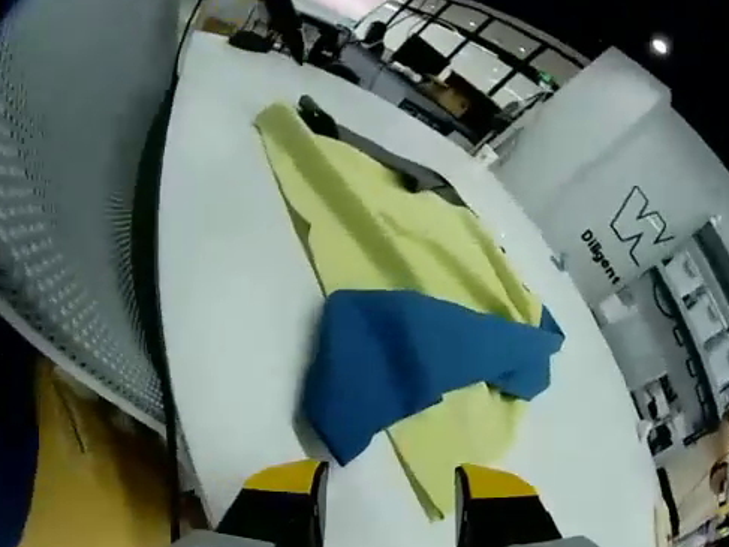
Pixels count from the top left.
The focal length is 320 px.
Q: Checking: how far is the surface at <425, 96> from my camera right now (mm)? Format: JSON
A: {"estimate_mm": 2099}
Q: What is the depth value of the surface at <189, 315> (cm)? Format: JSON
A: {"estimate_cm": 13.7}
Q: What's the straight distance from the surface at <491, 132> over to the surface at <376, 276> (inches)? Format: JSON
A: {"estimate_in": 108.9}
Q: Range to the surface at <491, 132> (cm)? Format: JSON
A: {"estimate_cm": 244.1}
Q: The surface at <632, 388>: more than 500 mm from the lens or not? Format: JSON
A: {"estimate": true}
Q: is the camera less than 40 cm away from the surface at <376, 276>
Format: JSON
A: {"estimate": true}
